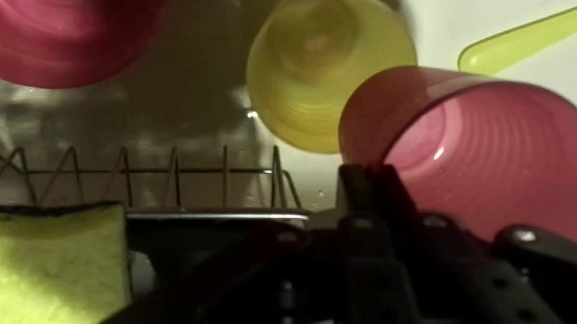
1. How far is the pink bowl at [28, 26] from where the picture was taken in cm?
approximately 28.6 centimeters
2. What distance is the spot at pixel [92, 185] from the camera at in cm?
approximately 32.5 centimeters
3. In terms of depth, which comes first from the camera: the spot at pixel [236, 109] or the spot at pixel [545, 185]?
the spot at pixel [545, 185]
